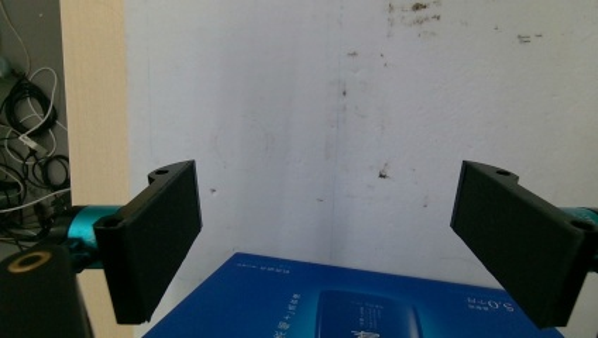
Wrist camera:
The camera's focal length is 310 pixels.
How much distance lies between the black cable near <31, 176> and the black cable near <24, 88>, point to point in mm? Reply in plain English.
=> About 320 mm.
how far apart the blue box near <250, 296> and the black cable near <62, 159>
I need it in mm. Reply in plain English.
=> Approximately 1186 mm.
